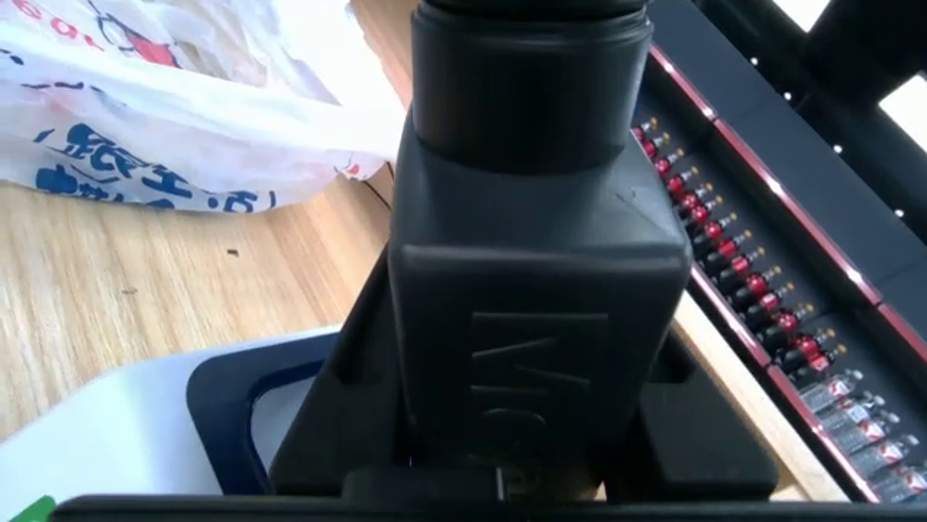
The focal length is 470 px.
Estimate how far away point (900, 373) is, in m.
1.46
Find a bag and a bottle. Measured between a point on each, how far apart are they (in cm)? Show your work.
Bag: at (189, 103), depth ≈ 16.6 cm
Bottle: at (826, 392), depth ≈ 148.8 cm
Gap across the image ≈ 133.1 cm
Depth gap = 148.8 - 16.6 = 132.2 cm
Distance = sqrt(gap across the image^2 + depth gap^2) = sqrt(133.1^2 + 132.2^2) = 187.6 cm
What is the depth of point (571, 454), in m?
0.07
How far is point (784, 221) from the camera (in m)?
1.58
